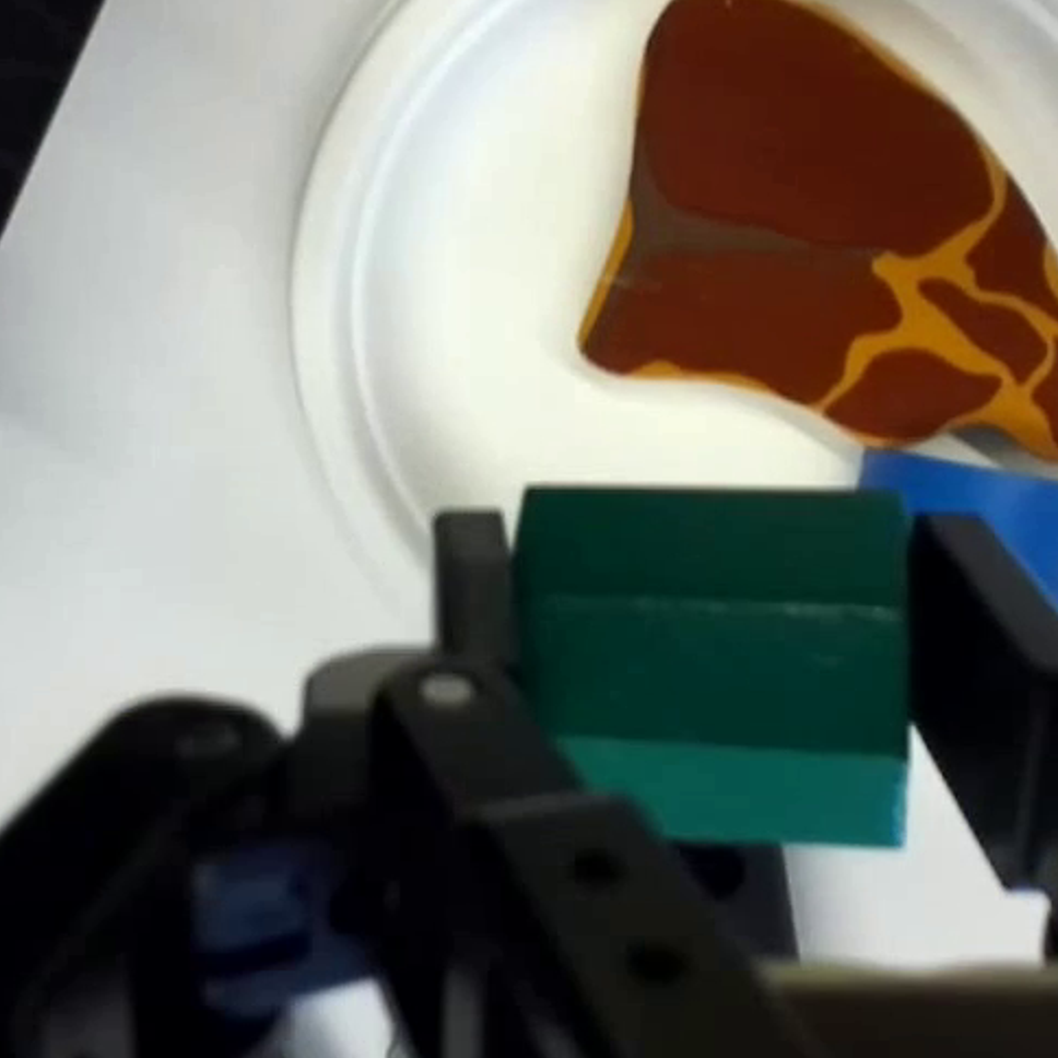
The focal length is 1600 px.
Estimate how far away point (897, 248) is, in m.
0.24
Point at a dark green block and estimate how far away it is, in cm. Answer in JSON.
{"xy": [715, 680], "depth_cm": 16.6}
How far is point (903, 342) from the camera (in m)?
0.25
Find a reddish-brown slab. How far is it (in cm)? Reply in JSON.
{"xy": [816, 208], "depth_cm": 24.5}
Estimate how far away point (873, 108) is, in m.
0.24
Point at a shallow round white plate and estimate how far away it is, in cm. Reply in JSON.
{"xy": [468, 278], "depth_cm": 26.9}
